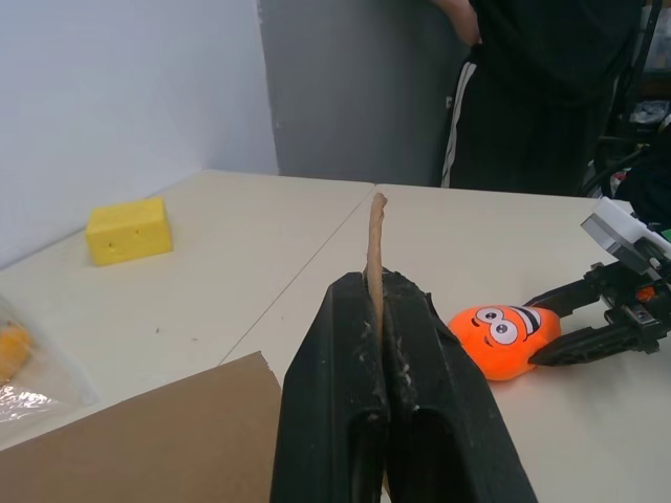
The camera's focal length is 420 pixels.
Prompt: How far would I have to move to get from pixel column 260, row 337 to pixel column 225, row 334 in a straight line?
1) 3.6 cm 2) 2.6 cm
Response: 1

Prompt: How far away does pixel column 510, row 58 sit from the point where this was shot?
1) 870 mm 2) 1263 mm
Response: 1

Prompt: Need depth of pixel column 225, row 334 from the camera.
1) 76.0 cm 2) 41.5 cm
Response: 2

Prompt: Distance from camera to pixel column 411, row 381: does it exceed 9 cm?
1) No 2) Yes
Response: 1

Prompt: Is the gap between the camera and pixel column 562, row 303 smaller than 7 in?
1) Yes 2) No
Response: 2

